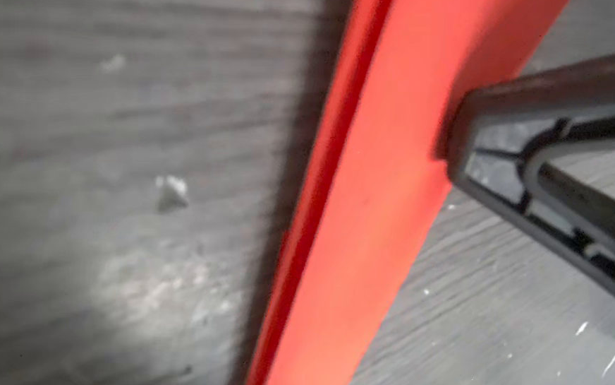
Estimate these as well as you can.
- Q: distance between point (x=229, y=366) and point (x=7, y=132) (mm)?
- My estimate is 47 millimetres.
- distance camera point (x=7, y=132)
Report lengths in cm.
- I'd estimate 4.6 centimetres.
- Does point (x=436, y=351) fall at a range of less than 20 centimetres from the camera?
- Yes
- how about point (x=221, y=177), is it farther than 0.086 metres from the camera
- No
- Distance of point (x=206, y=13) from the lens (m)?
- Approximately 0.057 metres.
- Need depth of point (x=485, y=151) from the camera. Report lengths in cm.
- Maybe 8.9 centimetres.
